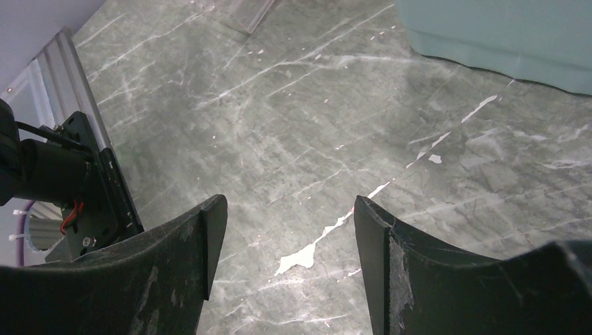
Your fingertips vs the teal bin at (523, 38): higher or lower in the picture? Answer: lower
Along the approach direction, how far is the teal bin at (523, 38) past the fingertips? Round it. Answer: approx. 9 cm
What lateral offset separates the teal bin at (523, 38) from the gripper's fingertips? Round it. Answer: right by 13 cm
